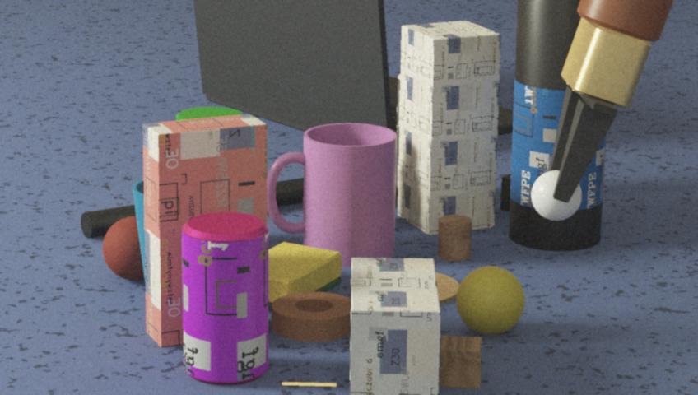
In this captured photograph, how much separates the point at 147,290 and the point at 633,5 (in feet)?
1.487

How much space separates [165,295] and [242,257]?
0.121m

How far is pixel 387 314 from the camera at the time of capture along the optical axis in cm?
143.7

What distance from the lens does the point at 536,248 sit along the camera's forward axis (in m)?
1.835

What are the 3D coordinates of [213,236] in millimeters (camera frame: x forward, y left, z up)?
(1463, 102, -29)

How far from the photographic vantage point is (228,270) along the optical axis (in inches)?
57.78

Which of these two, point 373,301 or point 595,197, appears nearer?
point 373,301

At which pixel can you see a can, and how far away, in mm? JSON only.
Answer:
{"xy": [225, 298], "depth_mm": 1474}

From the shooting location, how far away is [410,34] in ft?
6.113

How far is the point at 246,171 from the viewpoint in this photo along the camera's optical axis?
61.53 inches

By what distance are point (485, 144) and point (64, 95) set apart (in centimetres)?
72.3

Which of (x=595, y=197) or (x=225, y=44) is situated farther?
(x=225, y=44)

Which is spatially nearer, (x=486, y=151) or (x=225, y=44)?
(x=486, y=151)

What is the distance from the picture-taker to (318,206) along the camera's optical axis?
1.772m

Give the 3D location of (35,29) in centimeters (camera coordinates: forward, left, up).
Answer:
(278.7, 44.8, 24.1)

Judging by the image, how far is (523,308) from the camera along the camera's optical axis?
5.261 feet

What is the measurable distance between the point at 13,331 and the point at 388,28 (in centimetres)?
131.3

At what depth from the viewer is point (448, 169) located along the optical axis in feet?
6.105
